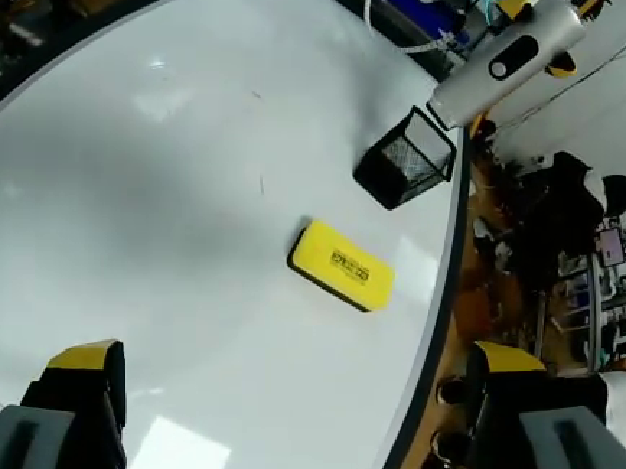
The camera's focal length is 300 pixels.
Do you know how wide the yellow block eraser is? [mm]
53 mm.
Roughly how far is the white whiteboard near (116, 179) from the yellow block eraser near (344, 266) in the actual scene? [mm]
233 mm.
